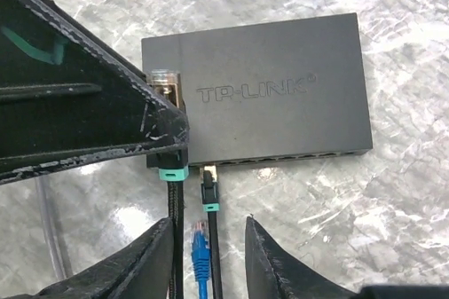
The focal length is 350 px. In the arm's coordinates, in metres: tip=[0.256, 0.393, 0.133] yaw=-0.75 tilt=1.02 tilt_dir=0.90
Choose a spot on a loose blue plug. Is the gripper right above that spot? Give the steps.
Loose blue plug: pixel (201, 240)
Going straight down, the gripper lands at: (232, 229)
Error right in the image ≈ -0.021 m
Error up in the image ≈ -0.007 m
Image right, in the arm's axes = (cos(yaw), sin(yaw)) = (cos(-0.75), sin(-0.75)) = (0.732, -0.682)
Image up, in the arm's axes = (-sin(yaw), cos(yaw)) = (0.682, 0.732)
Move = error right × image right + error up × image up = -0.021 × (0.732, -0.682) + (-0.007) × (0.682, 0.732) = (-0.020, 0.009) m
Goal = tip + move = (0.256, 0.393) + (-0.020, 0.009) = (0.236, 0.402) m
Distance to move = √((-0.020)² + 0.009²) = 0.022 m
Lined up (within 0.02 m)? 0.022 ≥ 0.02, so no
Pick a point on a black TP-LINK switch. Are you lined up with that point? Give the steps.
Black TP-LINK switch: pixel (275, 90)
Going straight down, the gripper lands at: (232, 229)
Error right in the image ≈ 0.033 m
Error up in the image ≈ 0.098 m
Image right, in the arm's axes = (cos(yaw), sin(yaw)) = (cos(-0.75), sin(-0.75)) = (0.732, -0.682)
Image up, in the arm's axes = (-sin(yaw), cos(yaw)) = (0.682, 0.732)
Move = error right × image right + error up × image up = 0.033 × (0.732, -0.682) + 0.098 × (0.682, 0.732) = (0.091, 0.049) m
Goal = tip + move = (0.256, 0.393) + (0.091, 0.049) = (0.347, 0.442) m
Distance to move = √(0.091² + 0.049²) = 0.103 m
Lined up (within 0.02 m)? 0.103 ≥ 0.02, so no
